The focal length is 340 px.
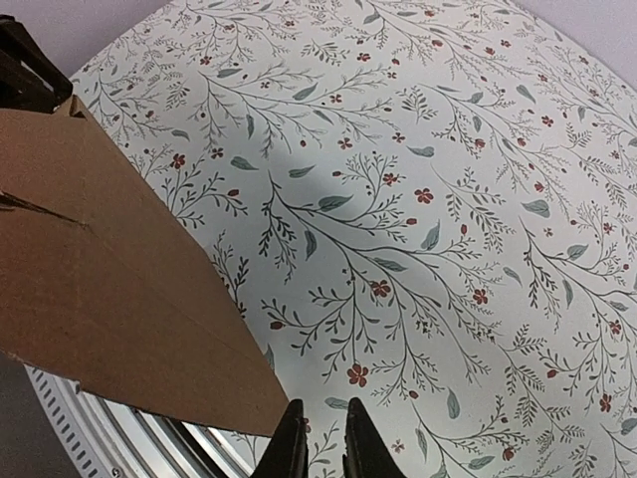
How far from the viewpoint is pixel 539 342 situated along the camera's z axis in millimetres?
247

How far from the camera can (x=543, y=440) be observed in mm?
216

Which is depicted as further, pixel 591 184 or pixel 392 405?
pixel 591 184

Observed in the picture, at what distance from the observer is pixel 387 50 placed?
37.4 centimetres

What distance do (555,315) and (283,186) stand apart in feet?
0.933

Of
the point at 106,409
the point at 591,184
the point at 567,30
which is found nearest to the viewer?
the point at 106,409

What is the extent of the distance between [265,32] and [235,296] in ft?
1.158

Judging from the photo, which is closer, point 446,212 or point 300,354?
point 300,354

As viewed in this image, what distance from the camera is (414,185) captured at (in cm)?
30.7

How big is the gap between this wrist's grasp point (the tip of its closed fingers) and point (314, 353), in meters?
0.175

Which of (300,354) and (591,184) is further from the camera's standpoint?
(591,184)

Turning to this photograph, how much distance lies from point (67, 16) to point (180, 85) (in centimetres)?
31.1

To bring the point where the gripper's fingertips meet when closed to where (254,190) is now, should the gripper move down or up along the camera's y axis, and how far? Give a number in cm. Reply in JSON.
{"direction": "up", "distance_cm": 9.7}

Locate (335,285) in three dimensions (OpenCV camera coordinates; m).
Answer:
(0.013, 0.040, 0.281)

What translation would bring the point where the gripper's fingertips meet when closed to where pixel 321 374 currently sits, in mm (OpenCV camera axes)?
(0, 58, 164)

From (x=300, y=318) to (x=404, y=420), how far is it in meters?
0.121

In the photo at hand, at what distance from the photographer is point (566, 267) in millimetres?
267

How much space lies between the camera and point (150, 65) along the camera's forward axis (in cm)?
40.7

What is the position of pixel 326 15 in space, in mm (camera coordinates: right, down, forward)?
(10, -312, 410)

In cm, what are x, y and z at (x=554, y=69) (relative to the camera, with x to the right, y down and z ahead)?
(32.7, -23.3, 35.4)

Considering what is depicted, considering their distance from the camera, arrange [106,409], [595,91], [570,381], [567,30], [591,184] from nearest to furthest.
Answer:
[570,381] → [106,409] → [591,184] → [595,91] → [567,30]

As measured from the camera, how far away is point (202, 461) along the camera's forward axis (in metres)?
0.238

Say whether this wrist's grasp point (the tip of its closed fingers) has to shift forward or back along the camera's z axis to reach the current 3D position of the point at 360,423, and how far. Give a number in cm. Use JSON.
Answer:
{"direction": "back", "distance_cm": 1.7}

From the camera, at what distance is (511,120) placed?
32.7 cm

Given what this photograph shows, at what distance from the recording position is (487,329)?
0.843ft

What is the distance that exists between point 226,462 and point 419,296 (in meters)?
0.217

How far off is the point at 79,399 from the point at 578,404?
0.481 meters
